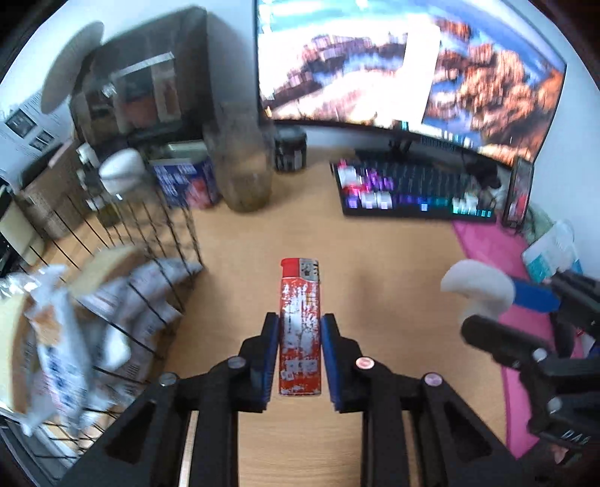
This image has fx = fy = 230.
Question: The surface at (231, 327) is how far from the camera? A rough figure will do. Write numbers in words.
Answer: twenty-one centimetres

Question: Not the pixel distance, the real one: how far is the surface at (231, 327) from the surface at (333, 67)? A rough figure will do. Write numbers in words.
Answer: thirty-two centimetres

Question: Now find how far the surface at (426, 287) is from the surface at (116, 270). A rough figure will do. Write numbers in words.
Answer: thirty-five centimetres

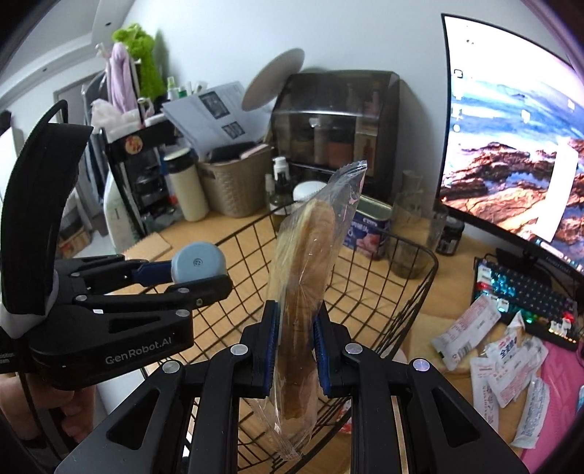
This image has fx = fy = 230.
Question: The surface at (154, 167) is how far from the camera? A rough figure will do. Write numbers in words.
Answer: ninety-one centimetres

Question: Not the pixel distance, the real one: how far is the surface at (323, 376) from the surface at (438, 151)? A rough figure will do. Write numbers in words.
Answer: fifty centimetres

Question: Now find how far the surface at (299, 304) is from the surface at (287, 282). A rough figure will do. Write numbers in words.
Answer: one centimetre

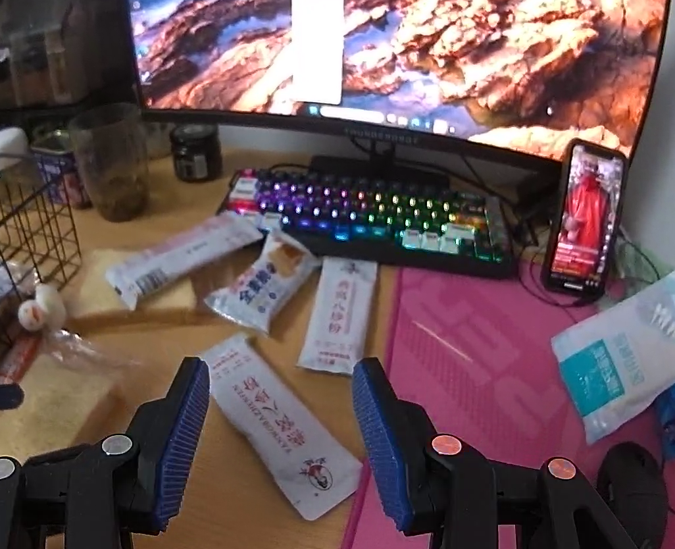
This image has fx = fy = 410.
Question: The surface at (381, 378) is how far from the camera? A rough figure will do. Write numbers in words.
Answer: eleven centimetres

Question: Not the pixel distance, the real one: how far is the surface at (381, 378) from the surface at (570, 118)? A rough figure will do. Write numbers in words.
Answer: thirty-six centimetres

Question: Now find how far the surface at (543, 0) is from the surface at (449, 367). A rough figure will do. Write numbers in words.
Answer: thirty-two centimetres

